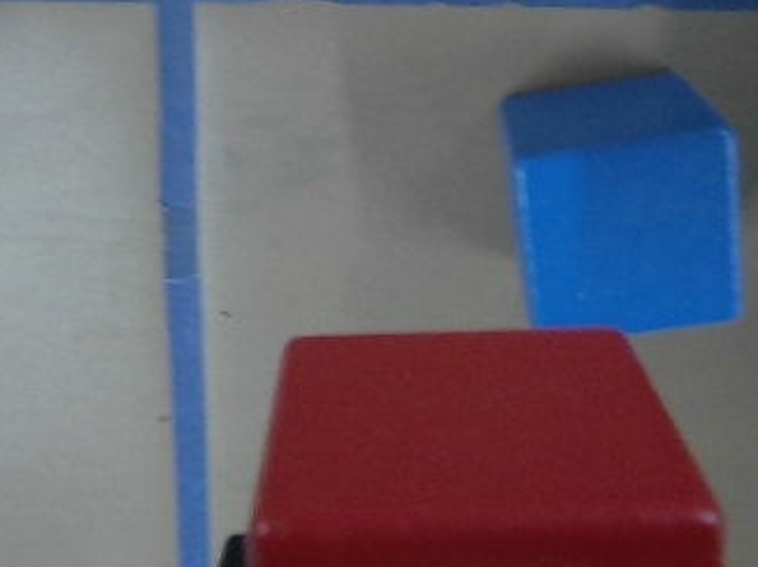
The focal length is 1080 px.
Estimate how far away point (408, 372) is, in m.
0.141
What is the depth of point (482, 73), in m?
0.285
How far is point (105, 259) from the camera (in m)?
0.306
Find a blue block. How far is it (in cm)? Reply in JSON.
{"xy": [621, 163], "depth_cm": 24.1}
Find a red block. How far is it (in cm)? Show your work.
Pixel: (487, 537)
Endpoints: (249, 543), (719, 543)
Span in the image = 719 - 249 = 470 px
Actual span: about 4.9 cm
Distance = focal length * actual span / span in the image = 1080 * 4.9 / 470 = 11.3 cm
